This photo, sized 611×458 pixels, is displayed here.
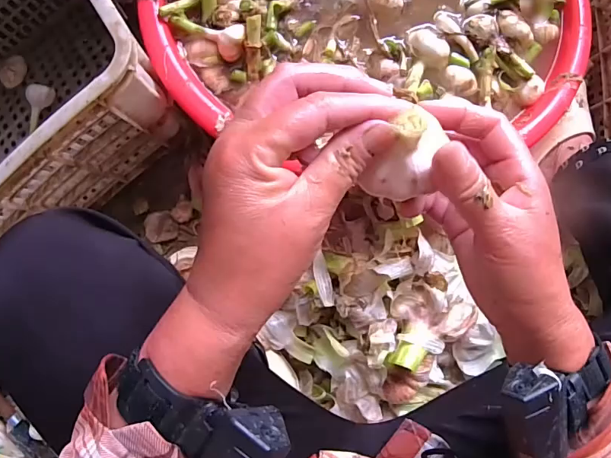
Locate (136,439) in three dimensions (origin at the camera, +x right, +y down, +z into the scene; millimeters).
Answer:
(-90, 106, 215)

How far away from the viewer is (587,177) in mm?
487

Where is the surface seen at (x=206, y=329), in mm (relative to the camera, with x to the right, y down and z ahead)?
(-48, 47, 219)

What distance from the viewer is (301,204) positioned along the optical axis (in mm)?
217

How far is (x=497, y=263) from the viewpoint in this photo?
233mm

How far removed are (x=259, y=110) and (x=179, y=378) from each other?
0.453 ft

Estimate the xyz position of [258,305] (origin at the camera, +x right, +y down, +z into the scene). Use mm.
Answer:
(-22, 36, 220)

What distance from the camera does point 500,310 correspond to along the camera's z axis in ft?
0.82

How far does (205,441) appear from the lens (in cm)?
22.0

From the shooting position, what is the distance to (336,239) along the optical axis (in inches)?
24.05

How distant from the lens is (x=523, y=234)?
0.23 metres

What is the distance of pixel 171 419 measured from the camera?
22.0 centimetres

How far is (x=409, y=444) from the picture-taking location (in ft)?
1.21
